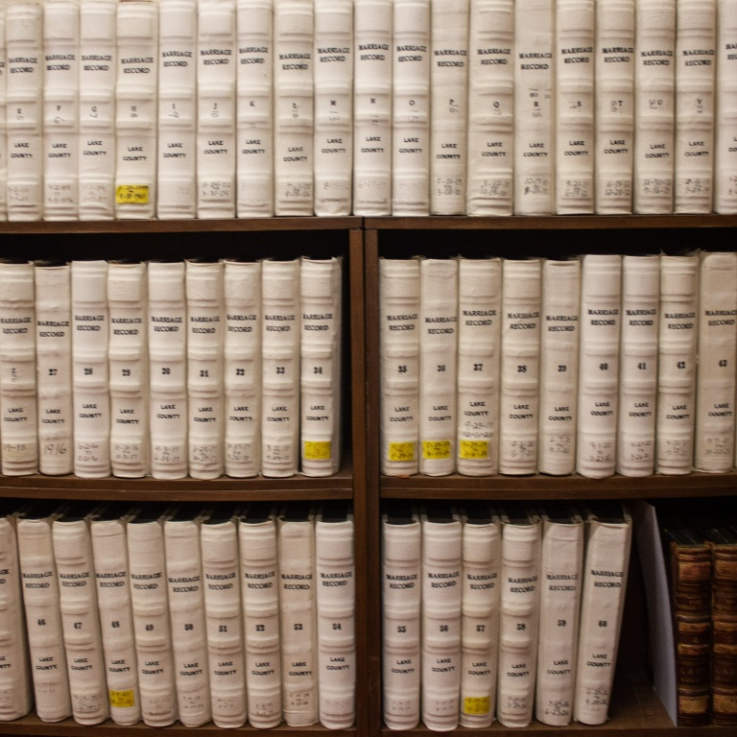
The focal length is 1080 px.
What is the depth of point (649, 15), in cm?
214.2
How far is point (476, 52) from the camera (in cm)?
215.6
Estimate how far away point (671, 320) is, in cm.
219.4
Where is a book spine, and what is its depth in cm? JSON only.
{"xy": [204, 368], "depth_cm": 222.3}
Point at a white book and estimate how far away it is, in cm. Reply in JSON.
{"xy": [440, 617], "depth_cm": 226.4}
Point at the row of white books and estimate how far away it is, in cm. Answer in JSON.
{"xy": [501, 613], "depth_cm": 227.7}
